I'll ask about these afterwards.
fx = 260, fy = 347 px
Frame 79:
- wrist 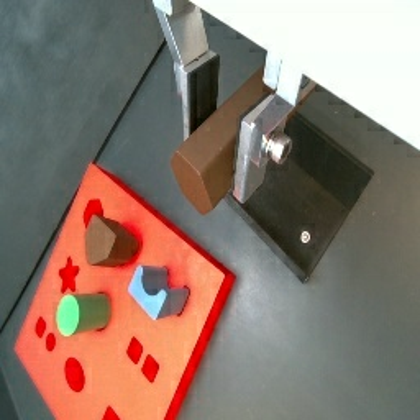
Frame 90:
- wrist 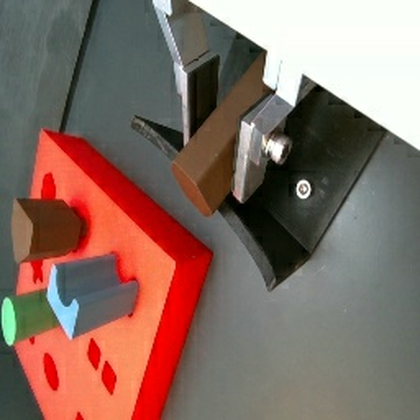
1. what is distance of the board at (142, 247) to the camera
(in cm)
About 20.4 centimetres
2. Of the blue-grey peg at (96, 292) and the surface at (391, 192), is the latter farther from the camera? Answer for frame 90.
Nope
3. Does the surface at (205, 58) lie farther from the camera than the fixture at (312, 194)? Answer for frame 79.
Nope
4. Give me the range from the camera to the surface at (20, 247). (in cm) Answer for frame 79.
About 41.8 centimetres
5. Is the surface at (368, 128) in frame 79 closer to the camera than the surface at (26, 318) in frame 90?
Nope
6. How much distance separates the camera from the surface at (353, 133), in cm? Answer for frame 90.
About 15.8 centimetres
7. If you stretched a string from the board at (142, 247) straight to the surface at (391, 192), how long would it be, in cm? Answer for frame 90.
About 17.2 centimetres
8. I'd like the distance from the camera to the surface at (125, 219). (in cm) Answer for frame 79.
About 32.6 centimetres
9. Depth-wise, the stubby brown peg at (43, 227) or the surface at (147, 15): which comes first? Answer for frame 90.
The stubby brown peg at (43, 227)
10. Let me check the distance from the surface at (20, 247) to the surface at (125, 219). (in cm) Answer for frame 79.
About 22.6 centimetres
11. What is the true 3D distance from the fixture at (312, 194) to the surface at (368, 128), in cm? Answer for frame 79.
About 8.3 centimetres
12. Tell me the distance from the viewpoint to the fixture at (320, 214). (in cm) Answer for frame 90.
About 16.9 centimetres
